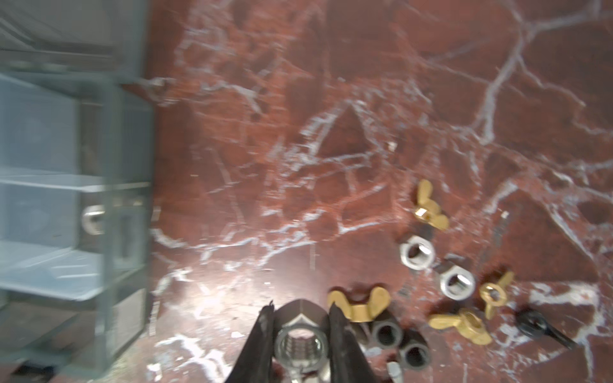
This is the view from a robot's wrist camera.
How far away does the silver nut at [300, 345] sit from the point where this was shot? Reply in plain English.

Roughly 91 mm.

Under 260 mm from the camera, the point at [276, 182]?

Yes

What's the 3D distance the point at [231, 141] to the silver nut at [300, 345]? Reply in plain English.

That's roughly 147 mm.

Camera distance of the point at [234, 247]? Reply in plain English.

I'd say 190 mm.

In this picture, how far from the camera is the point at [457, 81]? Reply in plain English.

Somewhere near 165 mm.

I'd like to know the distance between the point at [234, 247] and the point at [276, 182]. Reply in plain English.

I'd say 66 mm.

